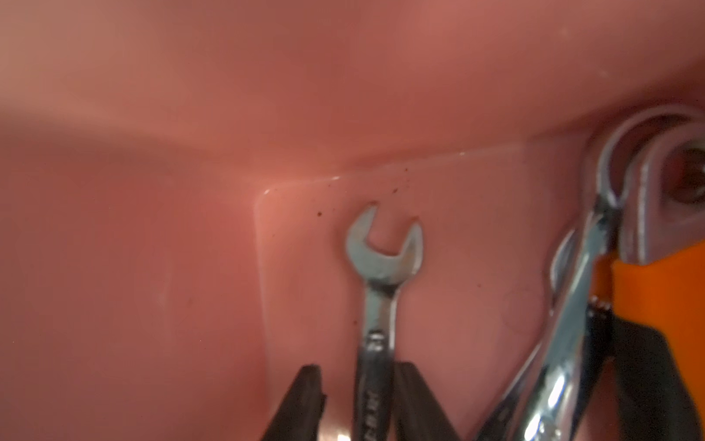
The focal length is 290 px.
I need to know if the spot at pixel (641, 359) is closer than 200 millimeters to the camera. yes
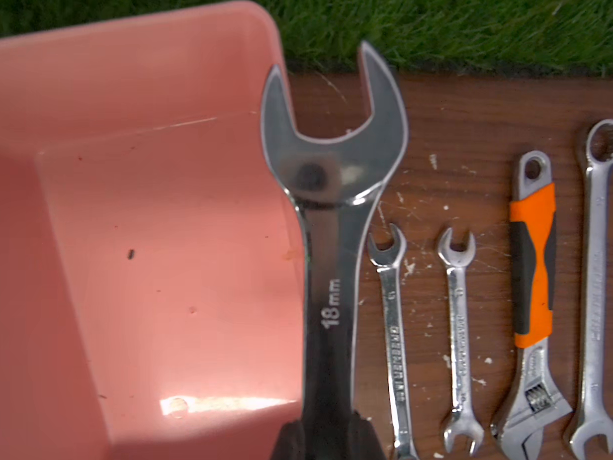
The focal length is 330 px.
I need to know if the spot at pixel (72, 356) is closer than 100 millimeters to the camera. no
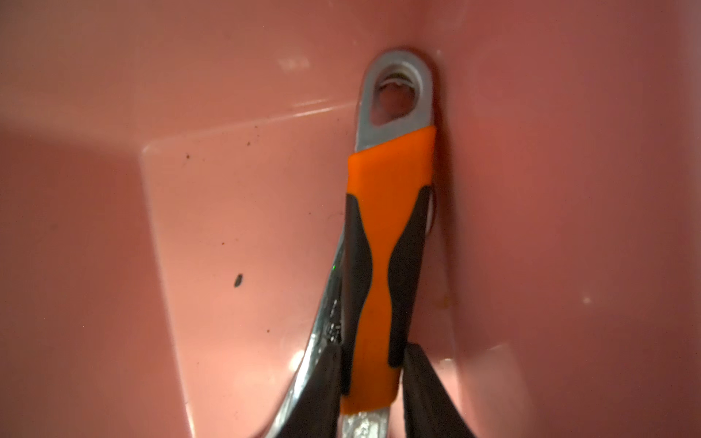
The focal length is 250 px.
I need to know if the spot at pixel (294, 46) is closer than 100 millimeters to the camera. yes
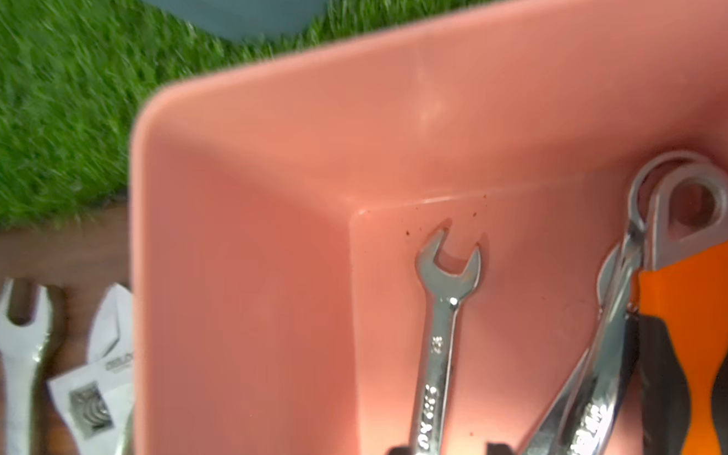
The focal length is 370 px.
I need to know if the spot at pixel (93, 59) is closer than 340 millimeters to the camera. yes
